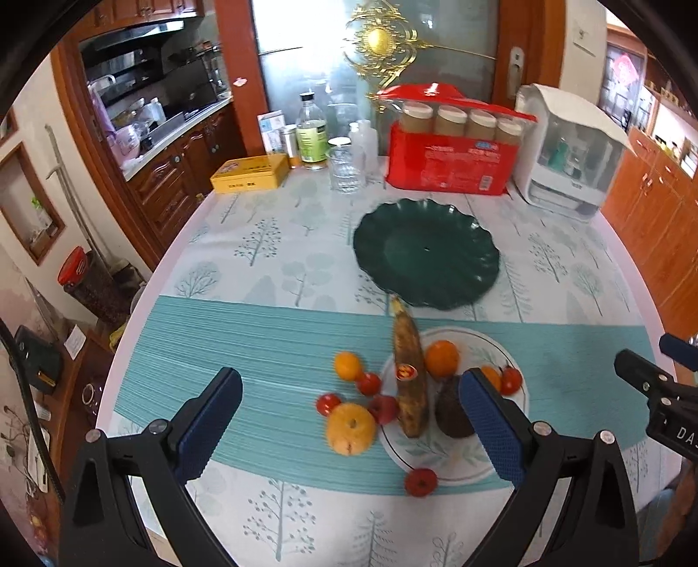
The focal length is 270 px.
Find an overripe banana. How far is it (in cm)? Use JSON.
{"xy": [408, 384], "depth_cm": 27.4}
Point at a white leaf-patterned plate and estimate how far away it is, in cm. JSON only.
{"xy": [441, 454], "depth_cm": 25.2}
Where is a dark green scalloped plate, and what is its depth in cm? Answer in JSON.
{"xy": [425, 253], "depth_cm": 42.3}
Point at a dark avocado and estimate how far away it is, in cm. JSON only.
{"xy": [452, 412], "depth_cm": 23.6}
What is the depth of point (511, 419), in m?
0.071
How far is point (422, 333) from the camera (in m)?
0.346
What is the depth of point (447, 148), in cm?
43.9
